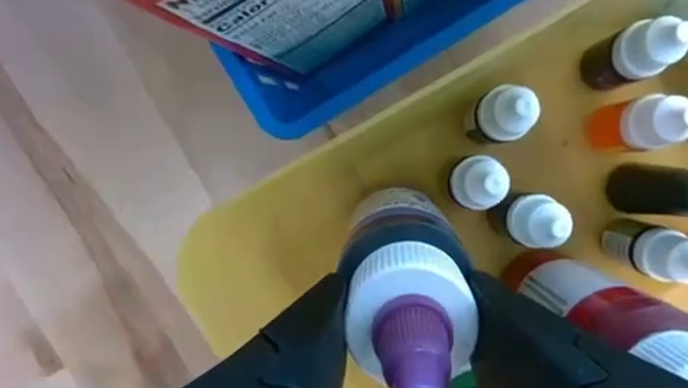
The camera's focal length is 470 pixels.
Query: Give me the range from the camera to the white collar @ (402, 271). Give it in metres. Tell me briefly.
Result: The estimated depth of the white collar @ (402, 271) from the camera is 0.086 metres.
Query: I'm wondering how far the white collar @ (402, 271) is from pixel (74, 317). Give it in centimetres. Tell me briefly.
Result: The white collar @ (402, 271) lies at a distance from pixel (74, 317) of about 16.8 centimetres.
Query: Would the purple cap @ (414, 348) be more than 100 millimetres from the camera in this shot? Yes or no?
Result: no
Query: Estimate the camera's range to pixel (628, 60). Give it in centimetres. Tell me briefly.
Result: Pixel (628, 60) sits 15.0 centimetres from the camera.
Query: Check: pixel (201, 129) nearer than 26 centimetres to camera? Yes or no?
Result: yes
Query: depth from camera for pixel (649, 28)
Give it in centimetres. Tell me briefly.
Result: Seen from the camera, pixel (649, 28) lies at a depth of 14.1 centimetres.
